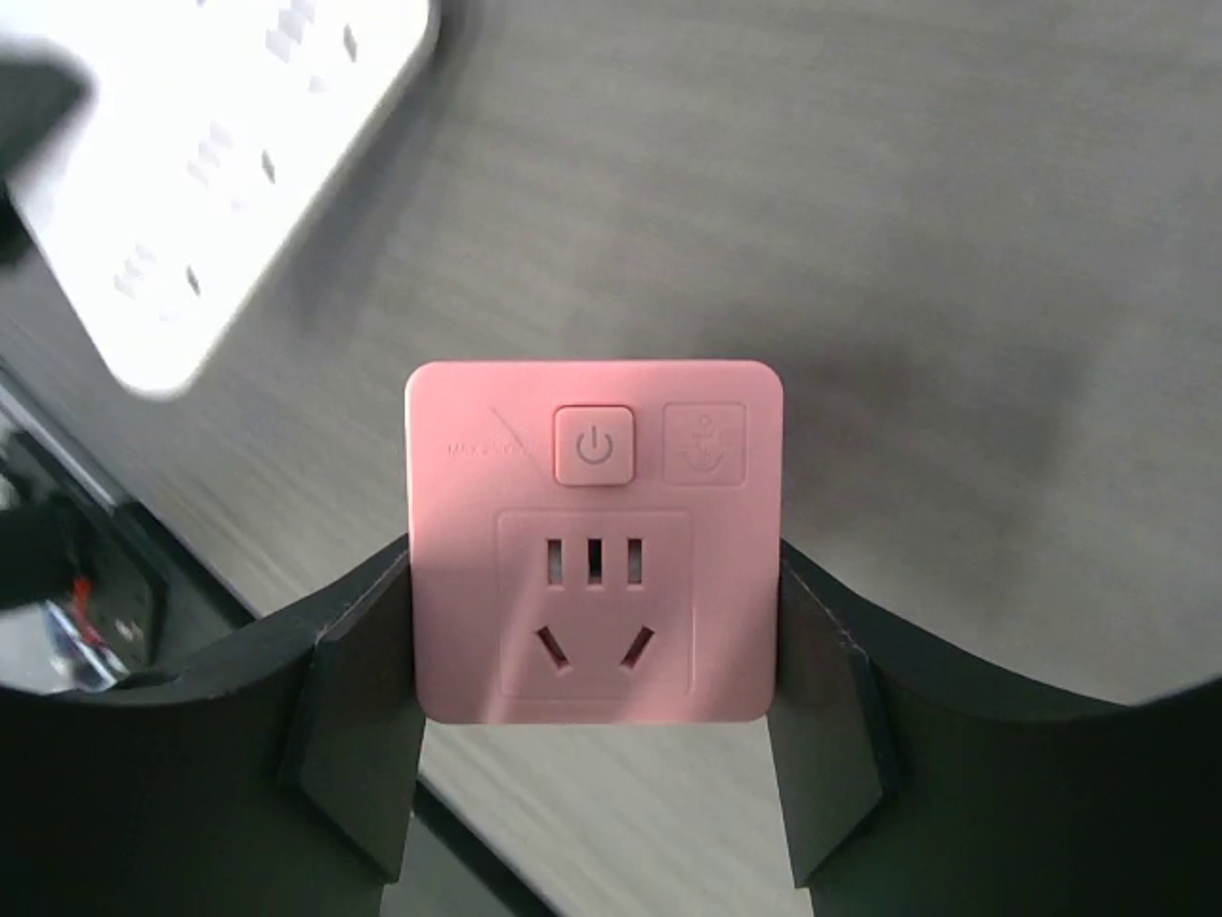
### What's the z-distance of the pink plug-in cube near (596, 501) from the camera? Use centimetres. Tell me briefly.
Depth: 11.3 cm.

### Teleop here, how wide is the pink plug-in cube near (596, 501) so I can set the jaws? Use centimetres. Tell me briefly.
Looks like 5.6 cm.

